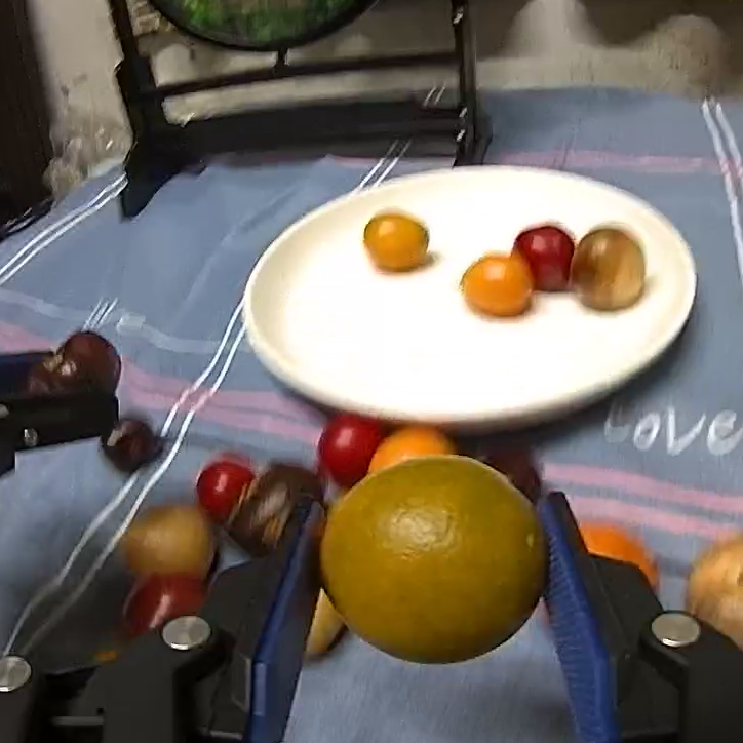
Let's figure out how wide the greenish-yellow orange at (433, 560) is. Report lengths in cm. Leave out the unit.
3.8
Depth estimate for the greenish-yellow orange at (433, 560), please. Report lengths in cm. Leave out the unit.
9.5
